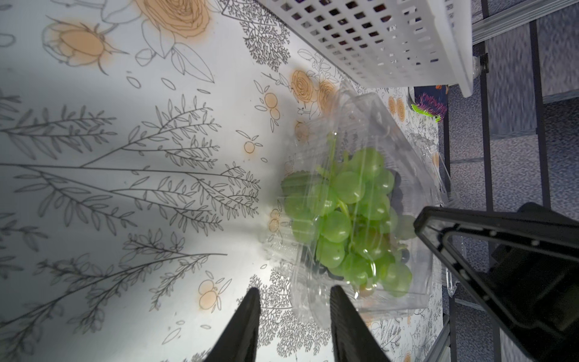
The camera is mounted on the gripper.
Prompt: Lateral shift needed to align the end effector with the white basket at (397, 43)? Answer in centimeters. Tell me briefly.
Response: 7.9 centimetres right.

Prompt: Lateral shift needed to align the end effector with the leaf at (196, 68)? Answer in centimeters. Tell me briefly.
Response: 5.8 centimetres left.

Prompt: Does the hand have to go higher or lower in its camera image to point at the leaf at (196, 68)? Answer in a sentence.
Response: Go up.

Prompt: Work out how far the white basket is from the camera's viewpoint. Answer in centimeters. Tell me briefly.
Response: Around 15.3 centimetres.

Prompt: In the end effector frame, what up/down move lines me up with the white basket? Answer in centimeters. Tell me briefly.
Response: 10.5 centimetres up relative to the gripper axis.

